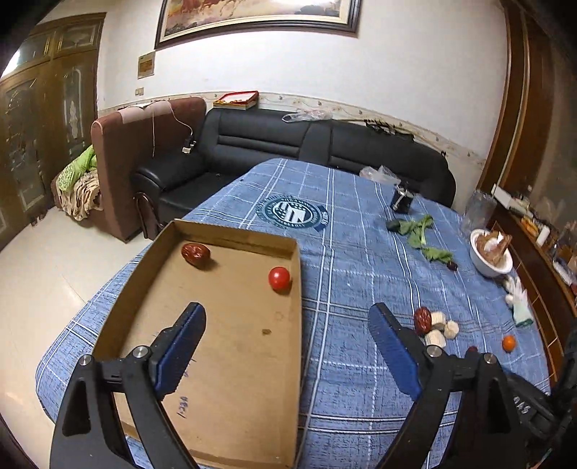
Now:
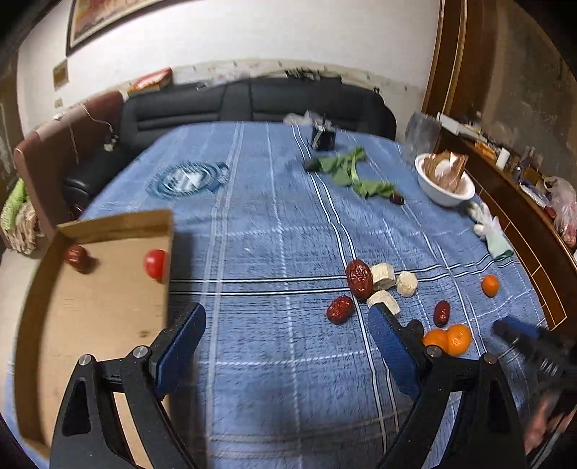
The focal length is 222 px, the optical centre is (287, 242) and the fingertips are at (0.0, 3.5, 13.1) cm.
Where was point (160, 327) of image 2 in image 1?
[287, 331]
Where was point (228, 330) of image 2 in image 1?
[334, 339]
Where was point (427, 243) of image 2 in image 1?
[468, 304]
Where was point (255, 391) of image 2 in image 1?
[349, 385]
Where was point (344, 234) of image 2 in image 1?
[414, 287]
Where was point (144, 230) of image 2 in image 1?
[264, 248]
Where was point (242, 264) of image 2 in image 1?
[344, 294]
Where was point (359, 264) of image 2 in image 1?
[424, 309]
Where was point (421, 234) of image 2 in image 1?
[465, 296]
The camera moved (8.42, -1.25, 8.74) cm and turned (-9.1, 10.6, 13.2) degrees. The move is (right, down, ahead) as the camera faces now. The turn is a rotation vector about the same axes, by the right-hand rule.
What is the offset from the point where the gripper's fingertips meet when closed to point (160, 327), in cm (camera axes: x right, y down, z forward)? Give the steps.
Same point in image 1: (287, 331)
Lens distortion: too large to triangulate
Depth ≈ 17.4 cm
Right of the camera ≈ -12.0 cm
Down from the camera ≈ 8.0 cm
From the fingertips = (right, down, depth) - fingertips = (-12.0, 8.0, 17.4) - (0.0, 3.5, 13.1) = (-12.0, 4.5, 4.3) cm
Between the fingers? no
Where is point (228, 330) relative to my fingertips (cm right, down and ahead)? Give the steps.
Same point in image 1: (334, 339)
Lens distortion: too large to triangulate
Depth ≈ 18.6 cm
Right of the camera ≈ -5.4 cm
Down from the camera ≈ 8.0 cm
From the fingertips = (right, down, depth) - fingertips = (-5.4, 8.0, 18.6) - (0.0, 3.5, 13.1) = (-5.4, 4.5, 5.5) cm
Between the fingers? no
